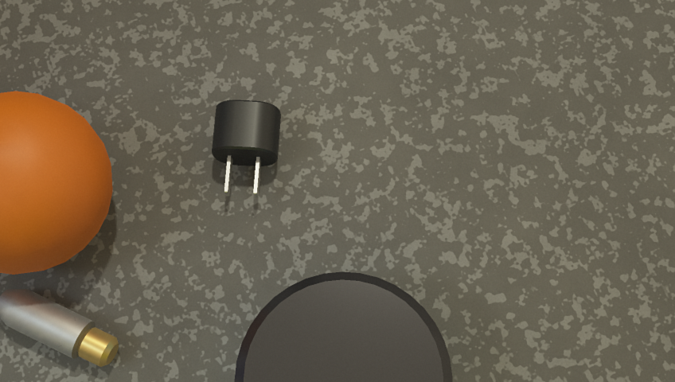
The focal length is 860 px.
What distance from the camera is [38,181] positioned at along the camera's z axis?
1.070 feet

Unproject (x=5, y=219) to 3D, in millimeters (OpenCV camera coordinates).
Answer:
(-125, 11, 324)

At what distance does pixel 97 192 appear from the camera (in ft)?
1.136

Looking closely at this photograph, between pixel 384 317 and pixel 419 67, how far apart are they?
0.130 meters

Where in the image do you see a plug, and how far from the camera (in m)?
(56, 326), 0.357 m

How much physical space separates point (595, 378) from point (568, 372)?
0.038 feet

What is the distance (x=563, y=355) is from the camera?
0.369m

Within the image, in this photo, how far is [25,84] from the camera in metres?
0.407

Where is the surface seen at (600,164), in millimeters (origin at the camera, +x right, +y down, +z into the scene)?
(120, -12, 393)

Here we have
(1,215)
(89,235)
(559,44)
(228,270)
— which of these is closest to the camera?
(1,215)

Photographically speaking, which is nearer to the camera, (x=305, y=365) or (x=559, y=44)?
(x=305, y=365)

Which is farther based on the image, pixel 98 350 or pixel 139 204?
pixel 139 204

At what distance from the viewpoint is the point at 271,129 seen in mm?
377

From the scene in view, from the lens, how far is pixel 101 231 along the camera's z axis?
387 millimetres

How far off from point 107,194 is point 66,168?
0.028 meters

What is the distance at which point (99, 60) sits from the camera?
1.347 ft

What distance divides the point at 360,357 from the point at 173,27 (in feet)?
0.611

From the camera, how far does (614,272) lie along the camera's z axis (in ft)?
1.242
